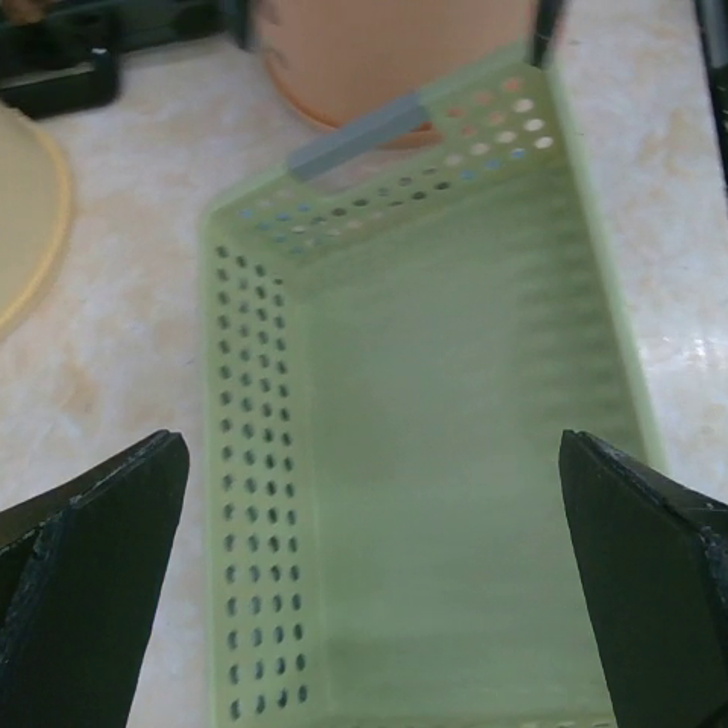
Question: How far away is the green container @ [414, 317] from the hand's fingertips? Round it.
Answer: Estimated at 9 in.

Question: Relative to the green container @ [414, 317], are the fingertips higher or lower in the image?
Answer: In the image, the fingertips appear lower than the green container @ [414, 317].

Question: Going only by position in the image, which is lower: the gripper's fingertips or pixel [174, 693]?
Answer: In the image, pixel [174, 693] appears lower than the gripper's fingertips.

